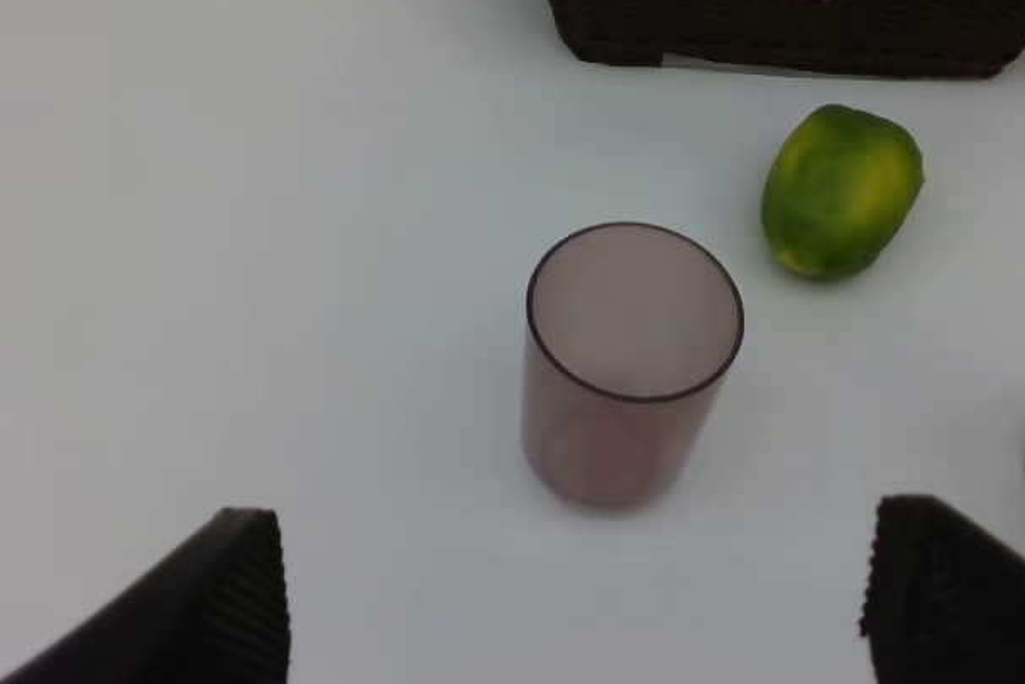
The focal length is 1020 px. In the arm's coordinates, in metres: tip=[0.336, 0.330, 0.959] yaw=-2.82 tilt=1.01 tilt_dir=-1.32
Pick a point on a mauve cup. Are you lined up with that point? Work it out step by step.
Mauve cup: pixel (633, 310)
Spot straight below the gripper: below the image
Gap right in the image ≈ 0.050 m
Gap up in the image ≈ 0.156 m
Image right, in the arm's axes = (cos(yaw), sin(yaw)) = (cos(-2.82), sin(-2.82)) = (-0.949, -0.316)
Image up, in the arm's axes = (-sin(yaw), cos(yaw)) = (0.316, -0.949)
Move = gap right · image right + gap up · image up = 0.050 · (-0.949, -0.316) + 0.156 · (0.316, -0.949) = (0.002, -0.164) m
New position = tip + move = (0.336, 0.330) + (0.002, -0.164) = (0.338, 0.166) m
Distance to move = √(0.002² + (-0.164)²) = 0.164 m
Lined up (within 0.02 m)? 0.164 ≥ 0.02, so no
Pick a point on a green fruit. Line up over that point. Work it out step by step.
Green fruit: pixel (848, 176)
Spot straight below the gripper: below the image
Gap right in the image ≈ 0.145 m
Gap up in the image ≈ 0.234 m
Image right, in the arm's axes = (cos(yaw), sin(yaw)) = (cos(-2.82), sin(-2.82)) = (-0.949, -0.316)
Image up, in the arm's axes = (-sin(yaw), cos(yaw)) = (0.316, -0.949)
Move = gap right · image right + gap up · image up = 0.145 · (-0.949, -0.316) + 0.234 · (0.316, -0.949) = (-0.064, -0.268) m
New position = tip + move = (0.336, 0.330) + (-0.064, -0.268) = (0.272, 0.062) m
Distance to move = √((-0.064)² + (-0.268)²) = 0.276 m
Already lined up (within 0.02 m)? 0.276 ≥ 0.02, so no
